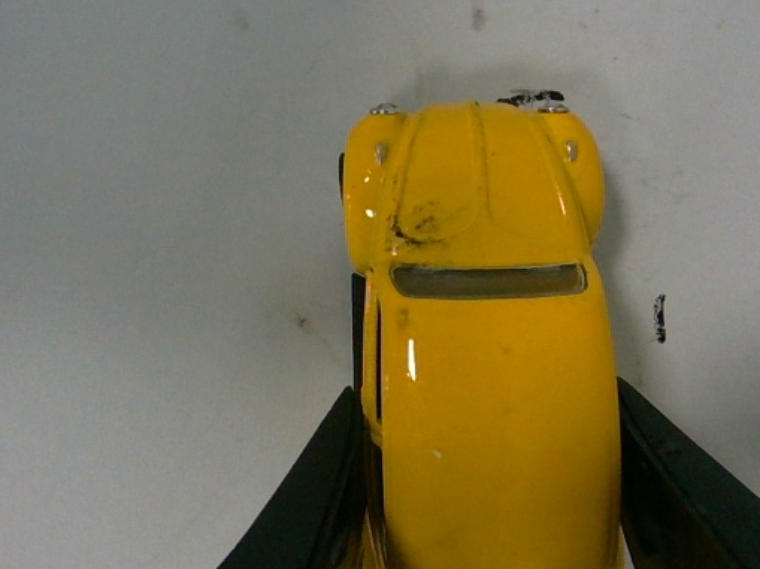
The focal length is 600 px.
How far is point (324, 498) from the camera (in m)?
0.073
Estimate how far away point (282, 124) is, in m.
0.122
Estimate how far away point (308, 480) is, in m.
0.076
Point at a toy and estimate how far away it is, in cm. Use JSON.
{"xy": [474, 200], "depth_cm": 9.1}
